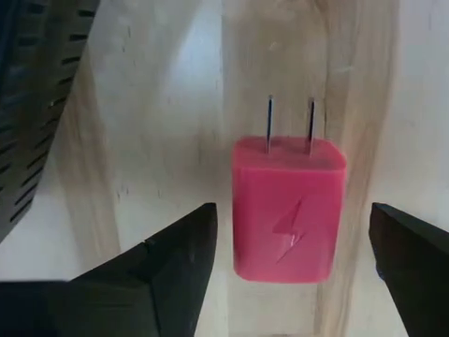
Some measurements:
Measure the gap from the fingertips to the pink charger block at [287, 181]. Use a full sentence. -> Distance from the claw tips to the pink charger block is estimated at 2.9 cm.
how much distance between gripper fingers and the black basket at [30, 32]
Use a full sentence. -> The separation between the fingertips and the black basket measures 8.9 cm.
